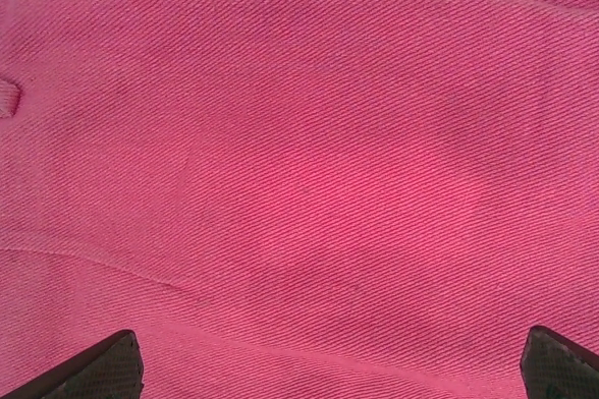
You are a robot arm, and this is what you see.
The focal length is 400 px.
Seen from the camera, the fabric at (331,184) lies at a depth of 152 mm.
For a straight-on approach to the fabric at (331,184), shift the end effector 0 mm right and 14 mm up.
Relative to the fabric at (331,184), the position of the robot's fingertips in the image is lower.
